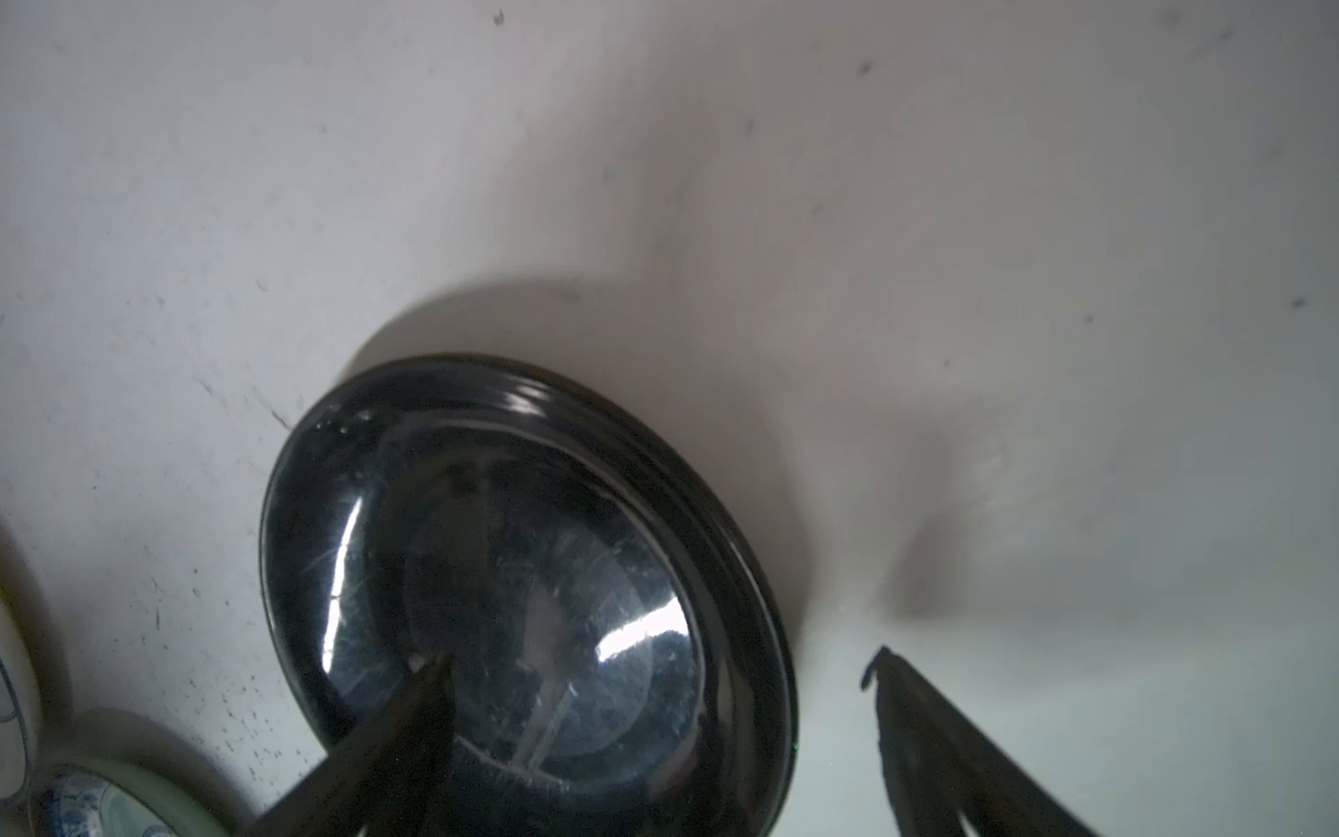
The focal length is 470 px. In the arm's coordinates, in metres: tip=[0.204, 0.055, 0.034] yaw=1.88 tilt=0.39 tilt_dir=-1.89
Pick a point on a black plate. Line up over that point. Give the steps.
Black plate: pixel (522, 581)
Spot straight below the gripper: (690, 629)
Offset right in the image ≈ -0.046 m
Offset up in the image ≈ 0.002 m
Image right, in the arm's axes = (cos(yaw), sin(yaw)) = (cos(1.88), sin(1.88)) = (-0.304, 0.953)
Image up, in the arm's axes = (-sin(yaw), cos(yaw)) = (-0.953, -0.304)
Move = offset right × image right + offset up × image up = -0.046 × (-0.304, 0.953) + 0.002 × (-0.953, -0.304) = (0.012, -0.044) m
New position = tip + move = (0.204, 0.055) + (0.012, -0.044) = (0.216, 0.011) m
Distance to move = √(0.012² + (-0.044)²) = 0.046 m
Lined up already (within 0.02 m)? 0.046 ≥ 0.02, so no
